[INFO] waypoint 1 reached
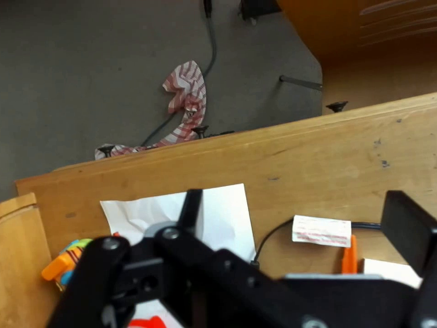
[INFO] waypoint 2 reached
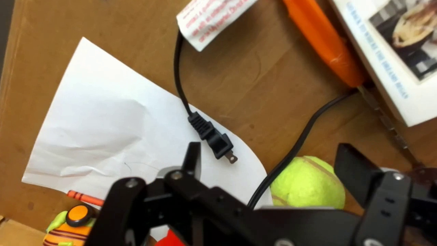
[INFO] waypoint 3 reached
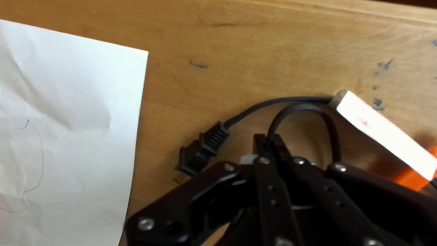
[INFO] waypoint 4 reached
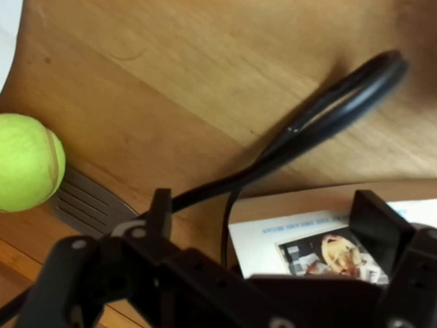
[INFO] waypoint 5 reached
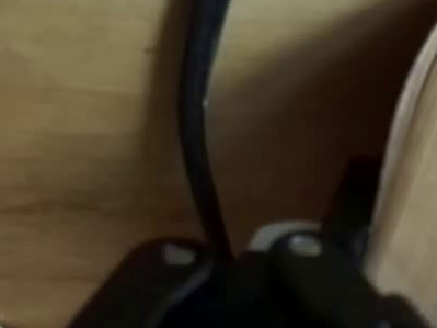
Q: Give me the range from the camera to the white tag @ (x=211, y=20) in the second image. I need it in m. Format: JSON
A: {"value_m": 0.155}
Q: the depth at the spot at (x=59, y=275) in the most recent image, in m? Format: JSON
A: {"value_m": 0.215}
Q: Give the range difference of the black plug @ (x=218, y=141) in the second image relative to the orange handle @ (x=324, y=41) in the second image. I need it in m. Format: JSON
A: {"value_m": 0.050}
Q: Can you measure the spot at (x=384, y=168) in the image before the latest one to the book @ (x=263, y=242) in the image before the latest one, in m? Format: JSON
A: {"value_m": 0.069}
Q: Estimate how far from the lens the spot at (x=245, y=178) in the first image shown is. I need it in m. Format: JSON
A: {"value_m": 0.428}
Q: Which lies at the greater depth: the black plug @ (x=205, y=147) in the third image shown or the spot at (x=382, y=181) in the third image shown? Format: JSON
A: {"value": "black plug @ (x=205, y=147) in the third image shown"}
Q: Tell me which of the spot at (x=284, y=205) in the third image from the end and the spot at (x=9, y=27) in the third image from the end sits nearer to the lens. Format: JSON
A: {"value": "spot at (x=284, y=205) in the third image from the end"}
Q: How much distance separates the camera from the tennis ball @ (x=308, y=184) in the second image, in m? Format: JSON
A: {"value_m": 0.199}
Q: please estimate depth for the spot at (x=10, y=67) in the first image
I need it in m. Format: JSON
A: {"value_m": 1.494}
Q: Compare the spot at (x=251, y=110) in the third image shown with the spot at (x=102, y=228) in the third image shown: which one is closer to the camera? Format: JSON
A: {"value": "spot at (x=251, y=110) in the third image shown"}
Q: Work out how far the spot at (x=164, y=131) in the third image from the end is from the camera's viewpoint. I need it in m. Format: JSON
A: {"value_m": 0.207}
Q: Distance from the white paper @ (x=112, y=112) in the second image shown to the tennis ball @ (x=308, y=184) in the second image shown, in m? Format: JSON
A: {"value_m": 0.179}
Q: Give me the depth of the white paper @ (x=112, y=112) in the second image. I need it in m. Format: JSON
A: {"value_m": 0.226}
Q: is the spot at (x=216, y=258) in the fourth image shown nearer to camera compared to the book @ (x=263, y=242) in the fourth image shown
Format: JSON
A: {"value": false}
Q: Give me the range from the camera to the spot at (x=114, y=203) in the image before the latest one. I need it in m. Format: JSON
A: {"value_m": 0.248}
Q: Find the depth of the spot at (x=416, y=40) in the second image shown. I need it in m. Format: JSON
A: {"value_m": 0.141}
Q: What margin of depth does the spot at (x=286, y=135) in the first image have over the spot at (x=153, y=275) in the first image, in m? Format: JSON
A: {"value_m": 0.294}
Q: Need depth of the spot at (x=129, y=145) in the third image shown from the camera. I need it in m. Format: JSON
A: {"value_m": 0.214}
